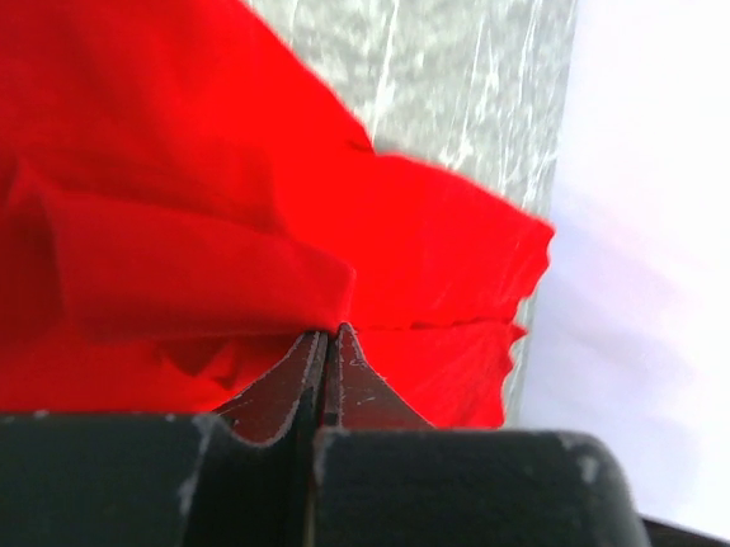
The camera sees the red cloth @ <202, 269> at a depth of 0.17 m.
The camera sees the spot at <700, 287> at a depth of 0.56 m.
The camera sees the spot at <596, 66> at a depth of 0.56 m.
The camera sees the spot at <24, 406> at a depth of 0.15 m.
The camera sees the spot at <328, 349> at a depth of 0.12 m.
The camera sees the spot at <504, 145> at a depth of 0.45 m.
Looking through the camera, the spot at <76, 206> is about 0.15 m away.
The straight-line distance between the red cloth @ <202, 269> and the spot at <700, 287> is 0.58 m.
